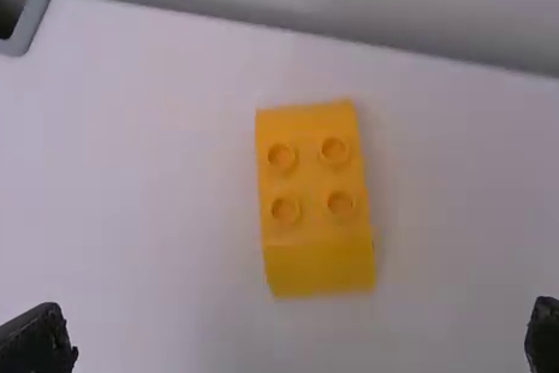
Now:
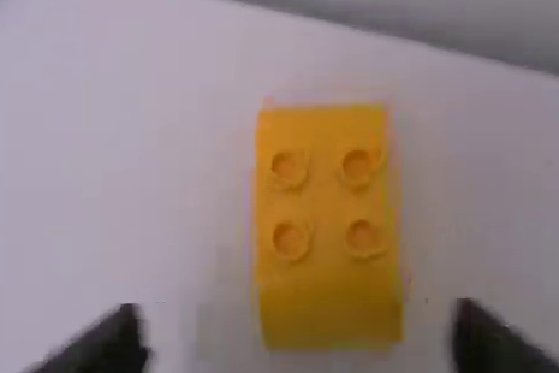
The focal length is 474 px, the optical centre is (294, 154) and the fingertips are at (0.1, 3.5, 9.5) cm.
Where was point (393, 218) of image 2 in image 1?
[366, 189]
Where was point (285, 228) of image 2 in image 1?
[281, 202]
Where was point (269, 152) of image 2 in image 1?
[265, 144]
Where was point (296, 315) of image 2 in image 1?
[293, 267]
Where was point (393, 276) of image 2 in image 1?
[368, 232]
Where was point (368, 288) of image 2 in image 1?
[347, 242]
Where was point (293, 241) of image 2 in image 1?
[288, 211]
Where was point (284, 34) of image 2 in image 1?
[273, 48]
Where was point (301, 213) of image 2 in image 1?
[292, 190]
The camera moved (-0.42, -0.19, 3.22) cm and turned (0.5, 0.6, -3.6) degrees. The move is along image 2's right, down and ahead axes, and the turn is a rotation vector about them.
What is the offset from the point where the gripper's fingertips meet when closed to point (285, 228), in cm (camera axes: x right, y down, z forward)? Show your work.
In image 1: (281, 202)
Lens distortion: small
Corrected for the turn = (281, 202) rotated by (-0.5, -0.6, 3.6) degrees = (273, 205)
Parallax in y = 205 - 228 = -23 px
Pixels from centre = 205 - 154 = 51 px
Depth = (focal length * move down - pixels from centre * move ahead) / parallax = (474 * (-0.19) - 51 * 3.22) / (-23) = (-90.06 - 164.22) / (-23) = -254.28 / (-23) = 11.1 cm
Right of the camera = (x - centre x) * depth / focal length = (285 - 294) * 11.1 / 474 = -0.2 cm
Down from the camera = (y - centre y) * depth / focal length = (228 - 154) * 11.1 / 474 = 1.7 cm
From the fingertips = (right, down, depth) - fingertips = (-0.2, 1.7, 11.1) - (0.1, 3.5, 9.5) = (-0.3, -1.8, 1.6) cm
Between the fingers? no
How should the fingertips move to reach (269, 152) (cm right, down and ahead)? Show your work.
In image 1: (265, 144)
Lens distortion: small
Corrected for the turn = (265, 144) rotated by (-0.5, -0.6, 3.6) degrees = (261, 146)
Parallax in x = 261 - 269 = -8 px, too small to triangulate
Depth by eye ≈ 11.2 cm
Right of the camera = (x - centre x) * depth / focal length = (269 - 294) * 11.2 / 474 = -0.6 cm
Down from the camera = (y - centre y) * depth / focal length = (152 - 154) * 11.2 / 474 = 0.0 cm
From the fingertips = (right, down, depth) - fingertips = (-0.6, 0.0, 11.2) - (0.1, 3.5, 9.5) = (-0.7, -3.5, 1.7) cm
Between the fingers? no
